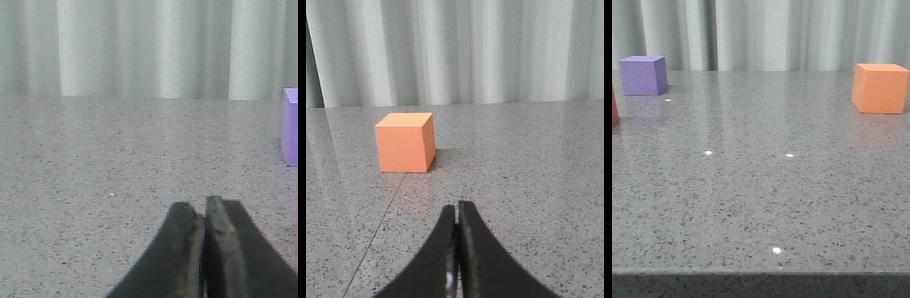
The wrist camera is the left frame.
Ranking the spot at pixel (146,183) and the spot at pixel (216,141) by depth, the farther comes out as the spot at pixel (216,141).
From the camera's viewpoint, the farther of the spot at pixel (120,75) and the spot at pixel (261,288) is the spot at pixel (120,75).
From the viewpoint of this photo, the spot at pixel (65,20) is 704 mm away.
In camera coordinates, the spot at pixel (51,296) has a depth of 301 mm.
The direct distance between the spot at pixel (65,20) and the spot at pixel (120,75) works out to 107 mm.
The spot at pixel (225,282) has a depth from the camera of 89 mm.
